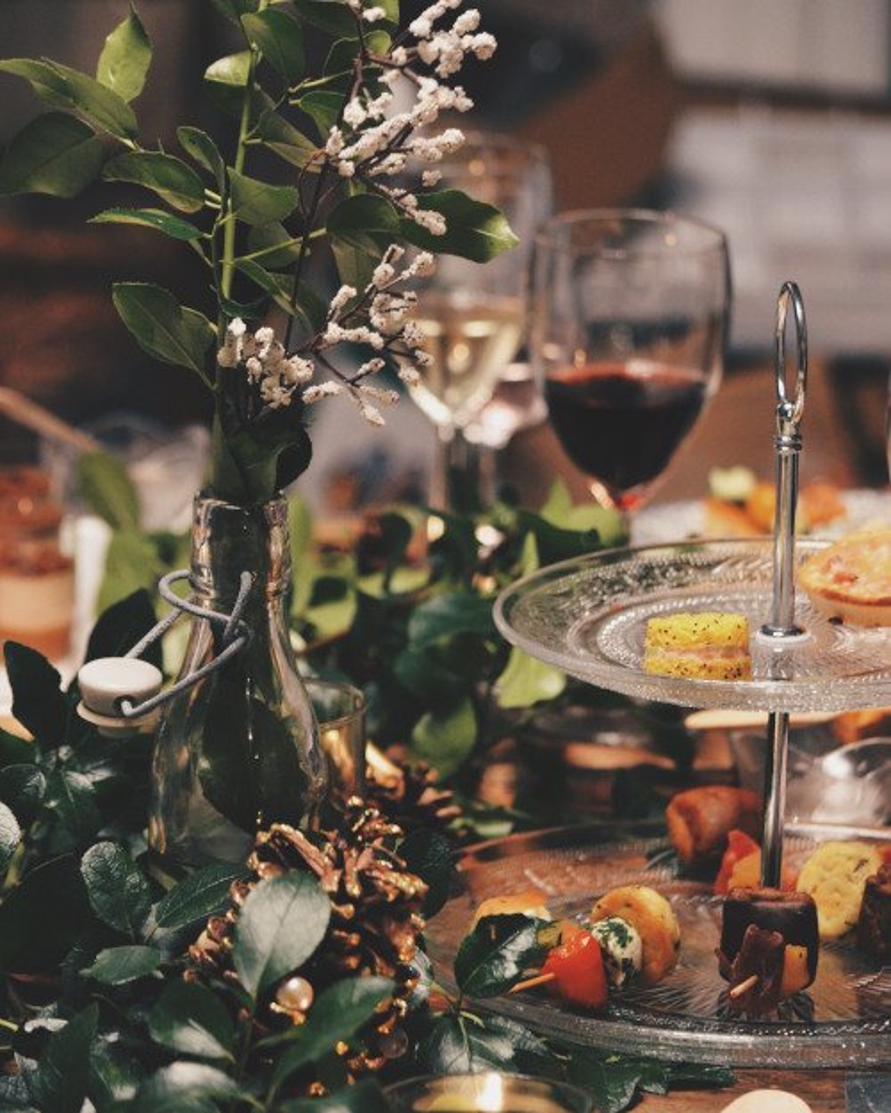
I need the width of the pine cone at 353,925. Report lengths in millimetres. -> Looks like 70 millimetres.
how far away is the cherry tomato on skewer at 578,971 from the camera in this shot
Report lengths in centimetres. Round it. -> Around 87 centimetres.
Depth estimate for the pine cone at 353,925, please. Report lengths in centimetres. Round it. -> That's 81 centimetres.
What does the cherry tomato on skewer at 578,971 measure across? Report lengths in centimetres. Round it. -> Looks like 2 centimetres.
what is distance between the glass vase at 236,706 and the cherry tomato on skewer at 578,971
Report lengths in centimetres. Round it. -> That's roughly 14 centimetres.
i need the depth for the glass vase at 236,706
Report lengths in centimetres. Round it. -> The depth is 88 centimetres.
